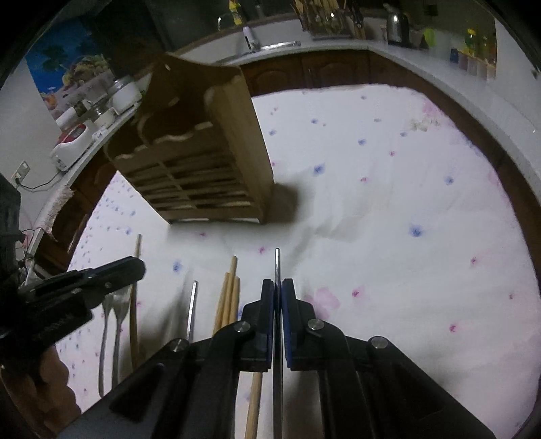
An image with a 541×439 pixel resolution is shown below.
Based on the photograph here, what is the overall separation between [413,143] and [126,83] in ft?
5.88

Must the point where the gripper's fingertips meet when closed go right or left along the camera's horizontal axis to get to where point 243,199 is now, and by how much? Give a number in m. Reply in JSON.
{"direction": "left", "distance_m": 0.026}

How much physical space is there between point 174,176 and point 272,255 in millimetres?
107

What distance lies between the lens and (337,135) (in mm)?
240

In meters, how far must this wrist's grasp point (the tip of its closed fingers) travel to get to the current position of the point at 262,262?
0.04

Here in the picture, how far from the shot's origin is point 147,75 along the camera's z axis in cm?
117.1

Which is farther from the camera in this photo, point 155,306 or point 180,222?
point 180,222

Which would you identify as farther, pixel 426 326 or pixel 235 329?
pixel 426 326

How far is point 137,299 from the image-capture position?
0.18m

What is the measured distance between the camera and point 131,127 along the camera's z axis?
160mm

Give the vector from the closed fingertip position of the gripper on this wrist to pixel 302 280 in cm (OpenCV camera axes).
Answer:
(2.0, 0.0, 2.5)

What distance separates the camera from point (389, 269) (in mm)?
140

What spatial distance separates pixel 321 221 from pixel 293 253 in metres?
0.04

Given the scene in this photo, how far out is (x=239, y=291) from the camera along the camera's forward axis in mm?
161

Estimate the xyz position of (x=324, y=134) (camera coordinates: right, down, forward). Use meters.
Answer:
(0.066, -0.128, 0.248)

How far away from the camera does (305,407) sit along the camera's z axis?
101 millimetres

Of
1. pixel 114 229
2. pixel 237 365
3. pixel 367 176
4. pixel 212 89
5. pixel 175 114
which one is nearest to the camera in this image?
pixel 237 365

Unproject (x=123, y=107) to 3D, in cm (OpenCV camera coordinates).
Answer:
(-109.5, -89.8, 100.6)

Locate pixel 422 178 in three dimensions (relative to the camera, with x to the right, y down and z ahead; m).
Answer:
(0.157, -0.056, 0.174)

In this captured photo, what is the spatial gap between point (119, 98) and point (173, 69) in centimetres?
154.6

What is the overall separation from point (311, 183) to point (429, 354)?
0.615ft

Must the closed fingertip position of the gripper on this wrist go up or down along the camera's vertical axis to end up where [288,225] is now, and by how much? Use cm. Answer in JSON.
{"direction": "up", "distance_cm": 4.2}

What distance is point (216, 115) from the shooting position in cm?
10.8

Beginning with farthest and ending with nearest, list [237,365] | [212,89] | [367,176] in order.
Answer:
[367,176] → [212,89] → [237,365]

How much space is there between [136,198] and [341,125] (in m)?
0.34

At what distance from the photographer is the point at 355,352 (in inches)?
2.57

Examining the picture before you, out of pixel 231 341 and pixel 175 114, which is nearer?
pixel 231 341
